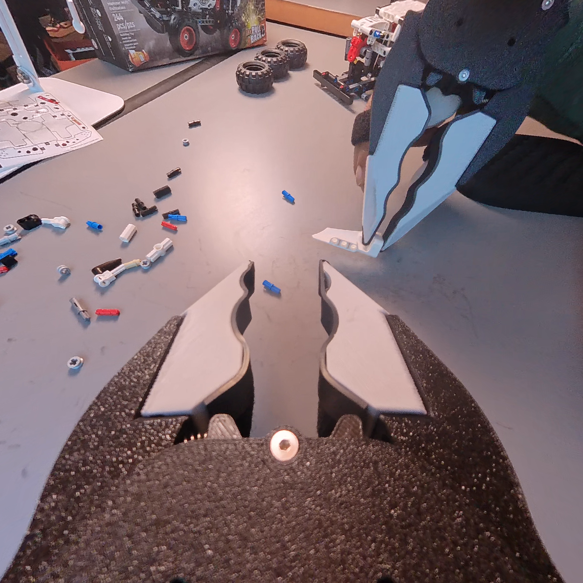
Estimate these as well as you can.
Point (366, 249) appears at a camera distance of 200 millimetres.
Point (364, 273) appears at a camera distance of 215 millimetres.
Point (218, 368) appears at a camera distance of 74 millimetres.
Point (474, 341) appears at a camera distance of 187 millimetres.
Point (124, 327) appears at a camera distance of 180 millimetres.
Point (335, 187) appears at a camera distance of 273 millimetres.
